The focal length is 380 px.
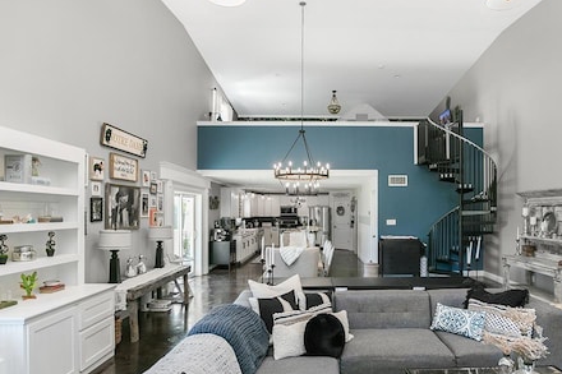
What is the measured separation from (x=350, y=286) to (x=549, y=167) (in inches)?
156

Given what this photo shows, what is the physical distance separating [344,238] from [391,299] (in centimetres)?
1152

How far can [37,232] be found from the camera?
3853mm

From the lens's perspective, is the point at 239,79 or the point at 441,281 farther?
the point at 239,79

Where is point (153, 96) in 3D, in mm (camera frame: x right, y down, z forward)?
(-1947, -1394, 6450)

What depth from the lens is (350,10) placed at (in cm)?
653

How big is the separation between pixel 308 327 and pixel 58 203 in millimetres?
2868

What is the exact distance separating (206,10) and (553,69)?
18.7ft

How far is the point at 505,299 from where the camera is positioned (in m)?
3.12

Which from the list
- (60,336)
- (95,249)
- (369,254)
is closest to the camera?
(60,336)

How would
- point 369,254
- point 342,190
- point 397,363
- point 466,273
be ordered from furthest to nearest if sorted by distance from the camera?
point 342,190, point 369,254, point 466,273, point 397,363

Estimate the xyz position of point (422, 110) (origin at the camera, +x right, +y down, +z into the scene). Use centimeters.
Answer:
(461, -247, 1221)

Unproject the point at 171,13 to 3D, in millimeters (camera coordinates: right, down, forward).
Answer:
(-1789, -2901, 7025)

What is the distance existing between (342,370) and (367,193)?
25.6ft

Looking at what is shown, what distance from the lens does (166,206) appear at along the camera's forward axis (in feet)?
23.0

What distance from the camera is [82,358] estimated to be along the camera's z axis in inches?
137

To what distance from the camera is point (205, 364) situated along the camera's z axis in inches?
75.5

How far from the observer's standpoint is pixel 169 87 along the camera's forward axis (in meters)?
7.04

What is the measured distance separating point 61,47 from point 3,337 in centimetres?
285

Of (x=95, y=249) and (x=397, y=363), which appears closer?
(x=397, y=363)

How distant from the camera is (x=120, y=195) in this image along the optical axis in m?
5.38

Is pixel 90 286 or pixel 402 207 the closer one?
pixel 90 286

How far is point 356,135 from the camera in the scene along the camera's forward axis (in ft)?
27.6
